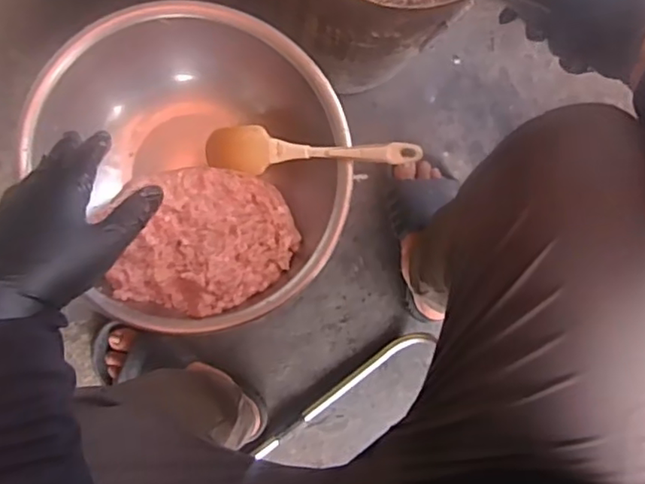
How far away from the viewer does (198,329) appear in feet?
1.875

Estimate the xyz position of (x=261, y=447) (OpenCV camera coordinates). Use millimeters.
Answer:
(-93, 315, 912)

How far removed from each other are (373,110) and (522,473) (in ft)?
2.030

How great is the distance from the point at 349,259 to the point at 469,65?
377 millimetres

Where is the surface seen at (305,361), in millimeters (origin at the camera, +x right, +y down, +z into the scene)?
(-27, 187, 936)

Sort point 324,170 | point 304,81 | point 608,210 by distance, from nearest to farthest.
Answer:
1. point 608,210
2. point 304,81
3. point 324,170

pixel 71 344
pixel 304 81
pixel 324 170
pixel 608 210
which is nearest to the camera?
pixel 608 210

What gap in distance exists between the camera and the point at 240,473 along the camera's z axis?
1.641 feet

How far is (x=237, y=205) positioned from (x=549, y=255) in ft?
0.994

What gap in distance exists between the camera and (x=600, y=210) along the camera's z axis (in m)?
0.435

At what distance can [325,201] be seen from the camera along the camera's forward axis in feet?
2.071

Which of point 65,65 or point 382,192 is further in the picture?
point 382,192

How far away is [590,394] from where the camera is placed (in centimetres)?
45.1

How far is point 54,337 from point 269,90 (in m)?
0.320

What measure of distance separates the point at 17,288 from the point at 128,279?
0.740 ft

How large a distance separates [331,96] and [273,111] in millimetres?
59

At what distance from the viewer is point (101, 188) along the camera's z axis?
2.028 feet

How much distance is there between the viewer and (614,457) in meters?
0.457

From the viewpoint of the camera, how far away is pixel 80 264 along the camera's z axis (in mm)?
385

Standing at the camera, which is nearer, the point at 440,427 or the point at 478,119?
the point at 440,427

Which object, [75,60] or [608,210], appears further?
[75,60]

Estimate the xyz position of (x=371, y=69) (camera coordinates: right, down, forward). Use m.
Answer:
(0.068, -0.237, 0.817)

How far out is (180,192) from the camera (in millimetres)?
594
